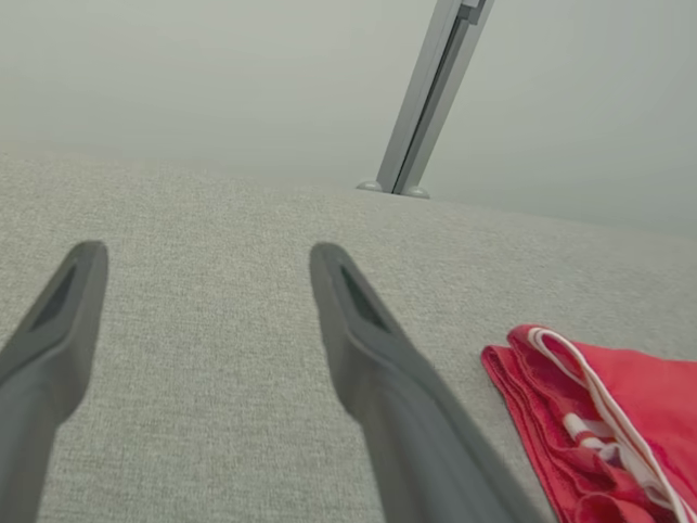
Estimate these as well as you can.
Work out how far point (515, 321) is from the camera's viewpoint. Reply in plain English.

Along the camera's viewing axis, point (515, 321) is 13.1 inches out.

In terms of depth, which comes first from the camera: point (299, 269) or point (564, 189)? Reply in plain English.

Of point (299, 269) and point (564, 189), the one in front from the camera's view is point (299, 269).

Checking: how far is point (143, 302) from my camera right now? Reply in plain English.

The distance from the camera to point (143, 302) is 10.2 inches.

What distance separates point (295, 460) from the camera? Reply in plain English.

The distance from the camera to point (295, 460) comes out to 8.5 inches.

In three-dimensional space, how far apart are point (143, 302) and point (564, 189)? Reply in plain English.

The actual distance between point (143, 302) and point (564, 189) is close to 28.0 inches.

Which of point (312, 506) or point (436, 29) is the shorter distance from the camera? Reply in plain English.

In this photo, of point (312, 506) and point (436, 29), the one closer to the camera is point (312, 506).

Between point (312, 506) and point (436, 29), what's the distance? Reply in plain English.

The 3D distance between point (312, 506) and point (436, 29) comes to 23.8 inches.

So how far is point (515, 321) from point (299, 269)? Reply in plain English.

Measured in 3D, the distance from point (515, 321) to point (299, 269) is 4.9 inches.

